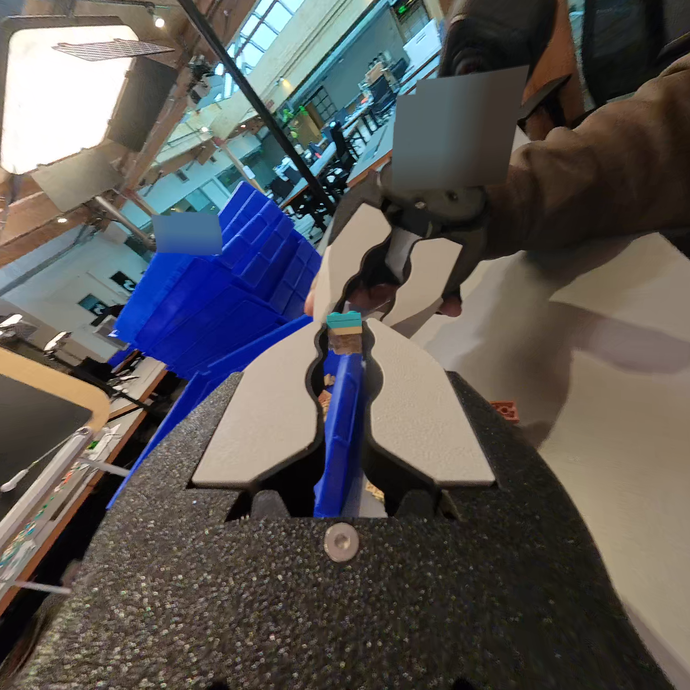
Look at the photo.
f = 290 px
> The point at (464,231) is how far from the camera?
7.2 in.
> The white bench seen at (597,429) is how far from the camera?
7.6 in.
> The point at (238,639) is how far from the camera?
1.6 in.
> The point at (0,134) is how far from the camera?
17.3 in.
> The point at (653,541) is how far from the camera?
5.9 in.
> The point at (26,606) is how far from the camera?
44.1 in.
